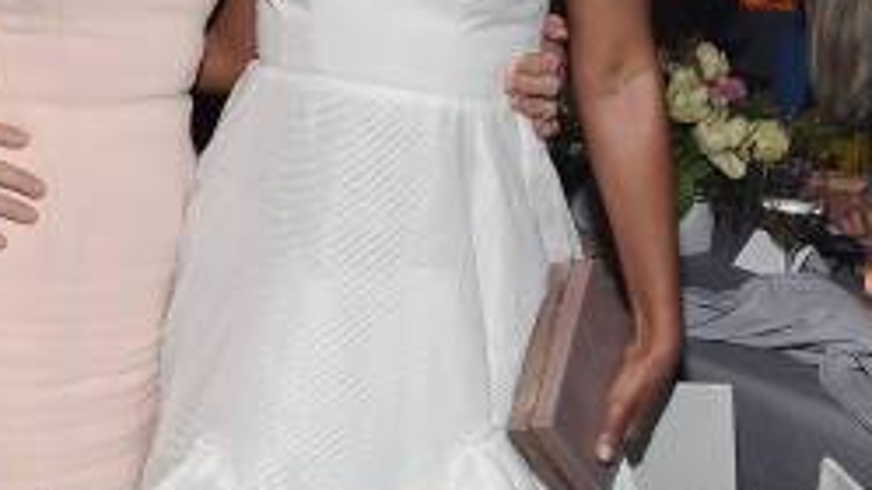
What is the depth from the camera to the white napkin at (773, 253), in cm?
297.3
